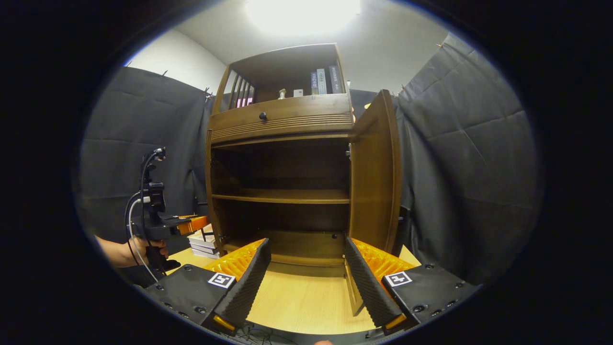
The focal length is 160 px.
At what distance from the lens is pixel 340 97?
0.425 meters

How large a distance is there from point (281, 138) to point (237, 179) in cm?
42.0

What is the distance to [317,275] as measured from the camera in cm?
51.6

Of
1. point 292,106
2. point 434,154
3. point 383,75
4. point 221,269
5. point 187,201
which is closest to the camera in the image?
point 221,269

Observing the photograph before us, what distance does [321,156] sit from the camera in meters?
0.813

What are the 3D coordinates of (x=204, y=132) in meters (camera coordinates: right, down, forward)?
(-0.856, -0.404, 1.016)

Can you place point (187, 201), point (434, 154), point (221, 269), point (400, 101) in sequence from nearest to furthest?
point (221, 269) → point (434, 154) → point (187, 201) → point (400, 101)

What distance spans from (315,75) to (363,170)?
23.54 inches

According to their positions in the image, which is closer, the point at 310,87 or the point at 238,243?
the point at 238,243

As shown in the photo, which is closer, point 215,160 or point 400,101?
point 215,160

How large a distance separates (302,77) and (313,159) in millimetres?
575

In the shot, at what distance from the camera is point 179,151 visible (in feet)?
2.677

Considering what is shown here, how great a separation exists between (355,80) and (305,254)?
5.510ft

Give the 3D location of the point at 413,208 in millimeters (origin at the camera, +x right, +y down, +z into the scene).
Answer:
(750, 264, 895)

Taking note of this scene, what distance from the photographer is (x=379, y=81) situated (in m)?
1.197

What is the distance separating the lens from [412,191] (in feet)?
3.032

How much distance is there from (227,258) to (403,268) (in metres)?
0.131

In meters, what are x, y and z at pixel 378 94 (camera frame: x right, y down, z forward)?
(0.093, -0.123, 0.163)

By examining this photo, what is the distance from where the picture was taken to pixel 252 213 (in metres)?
0.864

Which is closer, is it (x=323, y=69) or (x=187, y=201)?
(x=323, y=69)

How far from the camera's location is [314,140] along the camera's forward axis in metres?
0.485

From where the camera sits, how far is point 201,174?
1.009m

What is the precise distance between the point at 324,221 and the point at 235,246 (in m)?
0.505
